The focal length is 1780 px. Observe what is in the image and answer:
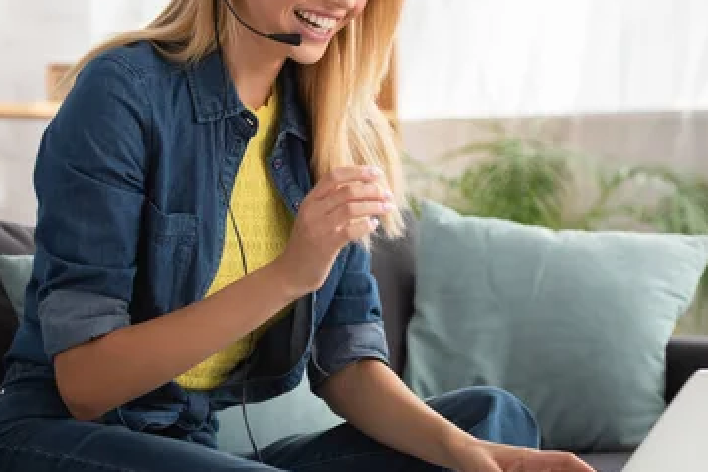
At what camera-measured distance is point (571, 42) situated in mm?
4149

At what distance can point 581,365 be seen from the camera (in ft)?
9.46

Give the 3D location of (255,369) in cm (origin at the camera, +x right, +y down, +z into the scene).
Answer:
(-12, 16, 218)

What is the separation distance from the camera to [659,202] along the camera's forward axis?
12.6 ft

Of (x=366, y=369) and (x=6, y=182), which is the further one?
(x=6, y=182)

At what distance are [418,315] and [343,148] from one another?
81cm

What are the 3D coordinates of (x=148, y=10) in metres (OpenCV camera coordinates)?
(-0.59, -0.65, 5.12)

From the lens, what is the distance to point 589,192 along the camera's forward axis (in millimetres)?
4037

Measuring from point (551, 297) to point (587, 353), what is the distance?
0.38ft

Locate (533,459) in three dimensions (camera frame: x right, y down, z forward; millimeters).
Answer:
(192, 237, 1906)

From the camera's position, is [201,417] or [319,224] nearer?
[319,224]

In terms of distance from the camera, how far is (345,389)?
2205 mm

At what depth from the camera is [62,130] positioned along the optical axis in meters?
2.00

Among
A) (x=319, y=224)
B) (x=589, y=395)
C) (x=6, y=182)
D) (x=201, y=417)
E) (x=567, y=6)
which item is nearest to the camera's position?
(x=319, y=224)

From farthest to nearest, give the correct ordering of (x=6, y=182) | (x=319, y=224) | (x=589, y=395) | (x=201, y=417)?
(x=6, y=182) > (x=589, y=395) > (x=201, y=417) > (x=319, y=224)

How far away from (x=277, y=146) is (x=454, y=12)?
2.31 metres

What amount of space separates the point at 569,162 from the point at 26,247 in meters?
1.72

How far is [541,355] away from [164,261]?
3.34 ft

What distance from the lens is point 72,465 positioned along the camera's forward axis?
1943 millimetres

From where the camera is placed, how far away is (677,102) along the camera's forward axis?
3904 mm

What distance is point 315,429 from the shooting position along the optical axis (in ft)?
8.67

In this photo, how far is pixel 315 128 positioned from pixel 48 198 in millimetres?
386

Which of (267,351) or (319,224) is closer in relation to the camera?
(319,224)
